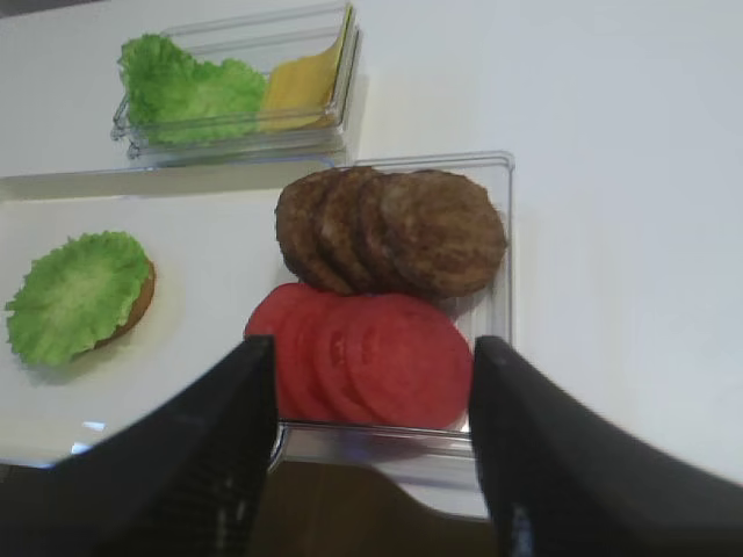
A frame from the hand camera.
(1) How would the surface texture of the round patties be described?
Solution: Rough and bumpy
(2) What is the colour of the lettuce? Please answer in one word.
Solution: Green
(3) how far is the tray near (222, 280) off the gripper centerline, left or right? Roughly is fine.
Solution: 12 centimeters left
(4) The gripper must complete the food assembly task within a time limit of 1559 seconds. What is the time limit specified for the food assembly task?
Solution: The specified time limit is 1559 seconds.
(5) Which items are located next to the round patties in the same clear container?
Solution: The tomato slices are next to the patties.
